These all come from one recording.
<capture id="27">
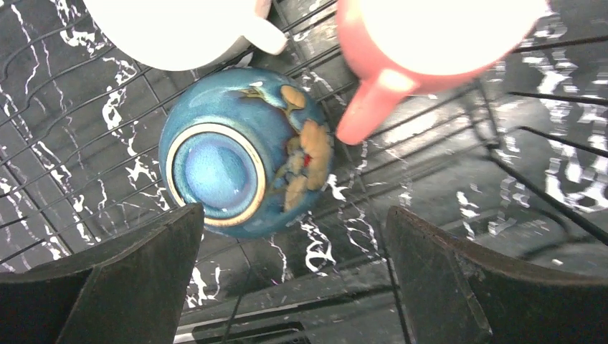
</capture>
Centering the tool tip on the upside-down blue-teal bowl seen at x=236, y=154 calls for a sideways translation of 3.1 centimeters to the left.
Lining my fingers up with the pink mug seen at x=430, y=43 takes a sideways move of 4.8 centimeters to the right.
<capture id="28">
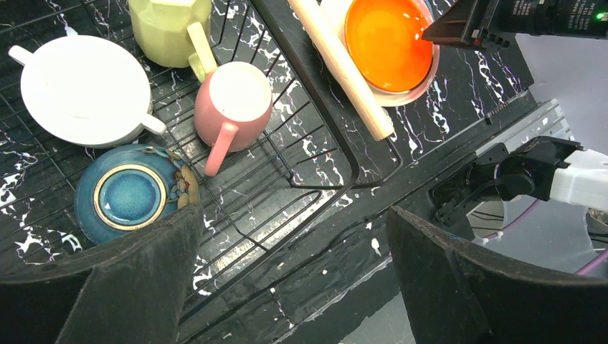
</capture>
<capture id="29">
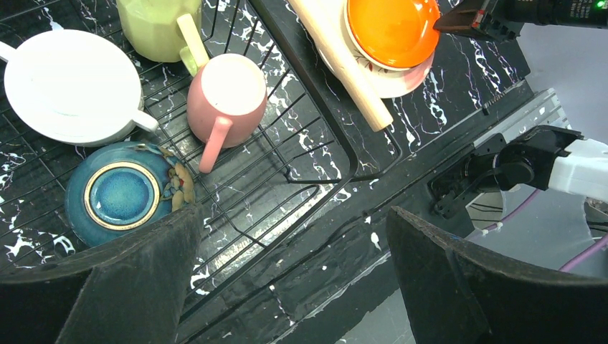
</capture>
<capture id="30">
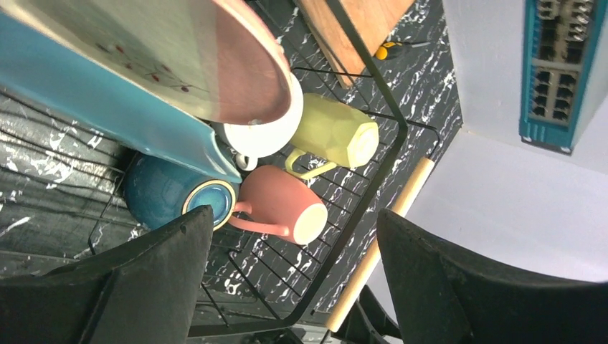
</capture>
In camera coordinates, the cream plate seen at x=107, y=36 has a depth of 22.2 centimeters.
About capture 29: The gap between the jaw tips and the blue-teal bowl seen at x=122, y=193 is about 19.6 centimeters.
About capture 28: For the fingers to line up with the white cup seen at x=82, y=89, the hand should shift 20.1 centimeters to the left.
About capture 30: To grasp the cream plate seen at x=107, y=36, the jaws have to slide left.
